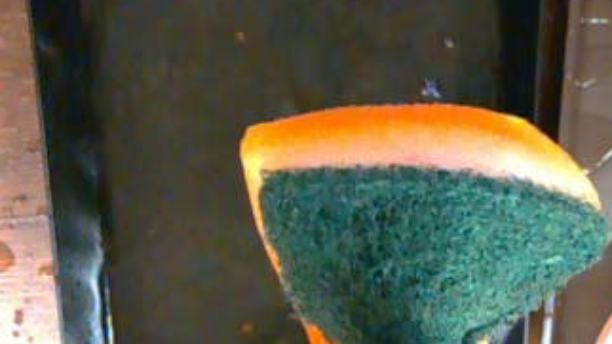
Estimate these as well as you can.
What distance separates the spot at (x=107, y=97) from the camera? 27.9 centimetres
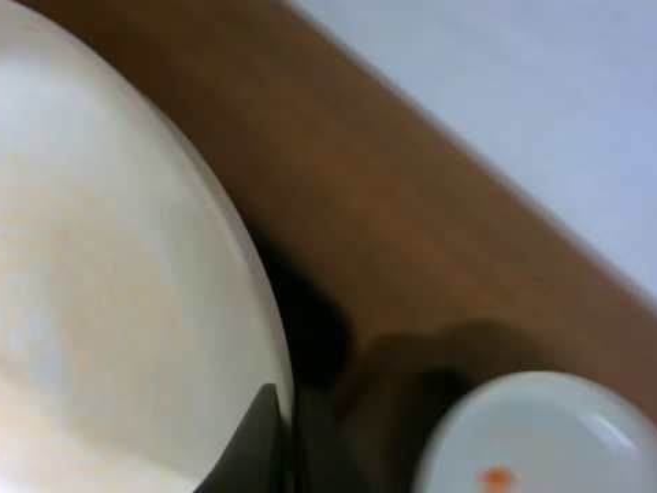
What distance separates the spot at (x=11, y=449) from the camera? 11.8 centimetres
